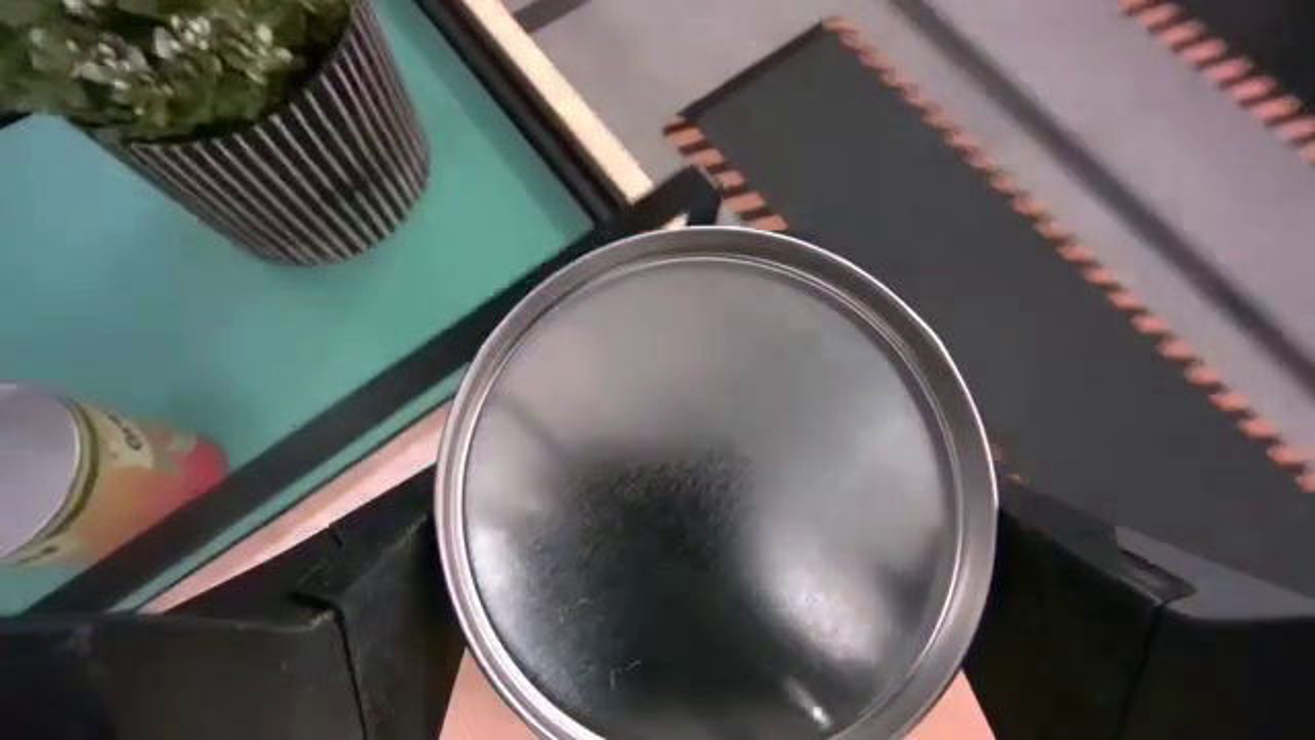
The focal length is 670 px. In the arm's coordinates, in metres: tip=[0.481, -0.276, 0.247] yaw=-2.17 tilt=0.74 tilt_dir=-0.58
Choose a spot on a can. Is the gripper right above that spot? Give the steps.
Can: pixel (716, 484)
Spot straight below the gripper: (720, 482)
Gap right in the picture ~ -0.002 m
Gap up in the picture ~ -0.006 m
Picture right, in the arm's axes = (cos(yaw), sin(yaw)) = (cos(-2.17), sin(-2.17)) = (-0.564, -0.826)
Picture up, in the arm's axes = (-sin(yaw), cos(yaw)) = (0.826, -0.564)
Move = gap right * picture right + gap up * picture up = -0.002 * (-0.564, -0.826) + (-0.006) * (0.826, -0.564) = (-0.004, 0.005) m
Goal = tip + move = (0.481, -0.276) + (-0.004, 0.005) = (0.477, -0.271) m
Distance to move = sqrt((-0.004)**2 + 0.005**2) = 0.006 m
Lined up (within 0.02 m)? 0.006 < 0.02, so yes
